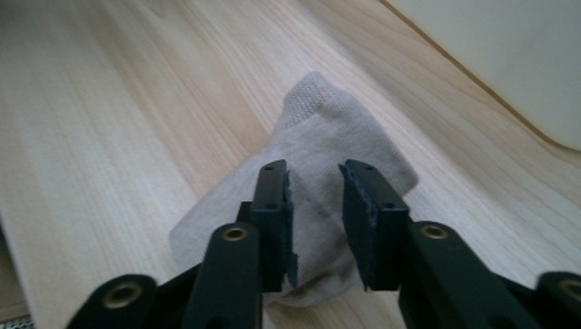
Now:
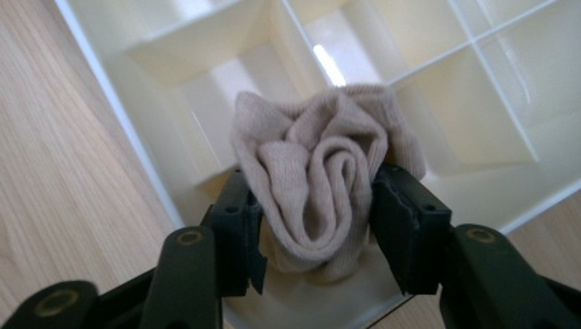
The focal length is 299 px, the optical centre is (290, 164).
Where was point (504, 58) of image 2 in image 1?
out of view
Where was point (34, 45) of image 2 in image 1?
[285, 18]
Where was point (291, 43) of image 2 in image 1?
out of view
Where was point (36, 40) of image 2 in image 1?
[285, 14]
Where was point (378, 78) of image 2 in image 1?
out of view
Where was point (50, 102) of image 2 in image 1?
[304, 53]
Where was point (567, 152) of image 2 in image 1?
out of view
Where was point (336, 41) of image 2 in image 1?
out of view
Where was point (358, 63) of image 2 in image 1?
out of view
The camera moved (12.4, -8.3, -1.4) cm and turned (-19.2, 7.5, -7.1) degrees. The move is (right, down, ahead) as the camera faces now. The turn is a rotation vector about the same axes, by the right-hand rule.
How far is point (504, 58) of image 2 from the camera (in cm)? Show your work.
Same point in image 1: out of view, so can't triangulate
Estimated depth ≈ 17.3 cm
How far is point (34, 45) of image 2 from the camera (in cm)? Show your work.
Same point in image 1: (285, 18)
Lens distortion: small
With the camera's turn undone = (285, 18) rotated by (19.2, -7.5, 7.1) degrees = (269, -141)
Disparity in x = 269 - 34 = 235 px
Pixels from centre = 269 - 290 = -21 px
Depth = (focal length · move right - pixels from centre · move ahead) / disparity = (299 · 12.4 - (-21) · (-1.4)) / 235 = (3707.6 - 29.4) / 235 = 3678.2 / 235 = 15.7 cm
